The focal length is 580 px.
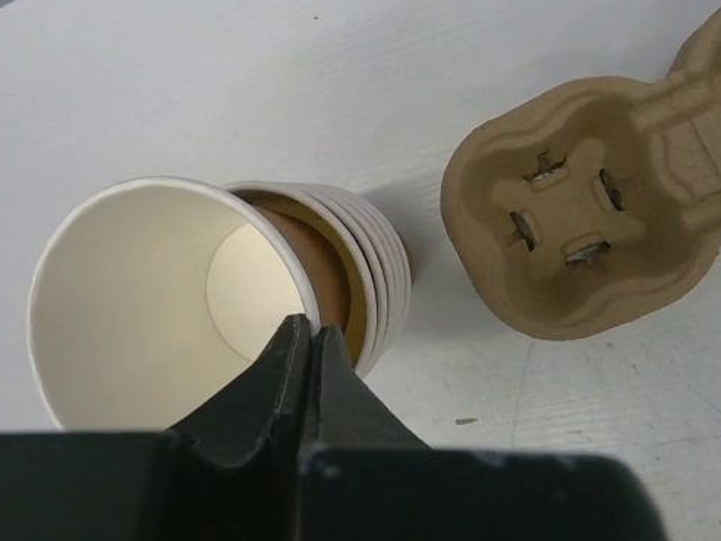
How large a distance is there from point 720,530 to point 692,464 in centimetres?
3.7

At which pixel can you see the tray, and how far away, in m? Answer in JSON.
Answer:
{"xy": [627, 188], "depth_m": 0.276}

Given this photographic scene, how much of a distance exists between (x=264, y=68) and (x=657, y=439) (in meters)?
0.31

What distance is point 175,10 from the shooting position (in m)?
0.37

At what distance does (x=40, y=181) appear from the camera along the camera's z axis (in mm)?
405

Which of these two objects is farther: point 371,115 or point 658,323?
point 371,115

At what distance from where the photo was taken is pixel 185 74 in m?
0.37

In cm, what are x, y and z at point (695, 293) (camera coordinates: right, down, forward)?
(17.4, 1.2, 30.6)

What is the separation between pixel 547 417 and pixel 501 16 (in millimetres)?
224

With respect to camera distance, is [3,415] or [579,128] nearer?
[579,128]

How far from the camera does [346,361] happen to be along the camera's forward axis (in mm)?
113

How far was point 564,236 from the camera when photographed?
0.30m

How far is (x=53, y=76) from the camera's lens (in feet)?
1.30

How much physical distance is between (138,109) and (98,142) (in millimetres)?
39

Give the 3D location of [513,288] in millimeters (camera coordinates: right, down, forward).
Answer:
(71, 8, 273)

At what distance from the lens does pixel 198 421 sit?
81 millimetres

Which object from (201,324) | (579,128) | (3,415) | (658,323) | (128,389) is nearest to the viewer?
(128,389)

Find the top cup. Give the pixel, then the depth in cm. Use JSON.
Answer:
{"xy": [131, 305], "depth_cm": 17.4}

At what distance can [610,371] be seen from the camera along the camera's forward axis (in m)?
0.32
